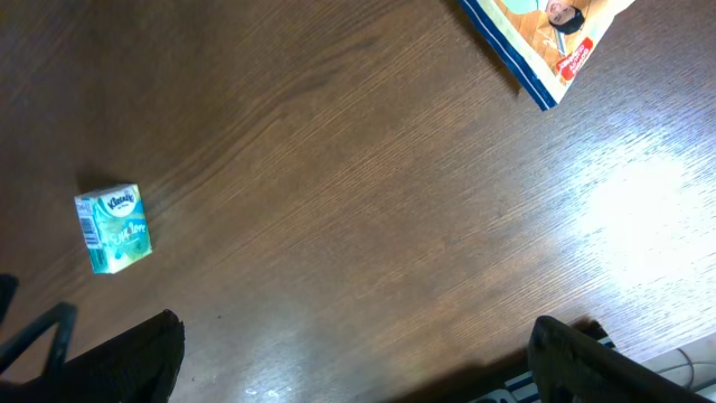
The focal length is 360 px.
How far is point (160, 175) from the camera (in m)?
0.354
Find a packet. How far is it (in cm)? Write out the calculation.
Location: (110, 208)
Opposite edges: (105, 189), (124, 268)
Size in the image = √((124 − 105)² + (268 − 189)²) = 81 px
Actual size ≈ 7.6 cm
Distance from the camera = focal length × actual size ÷ size in the image = 360 × 7.6 ÷ 81 = 33.8 cm
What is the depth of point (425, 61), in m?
0.290
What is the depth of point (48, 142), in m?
0.364
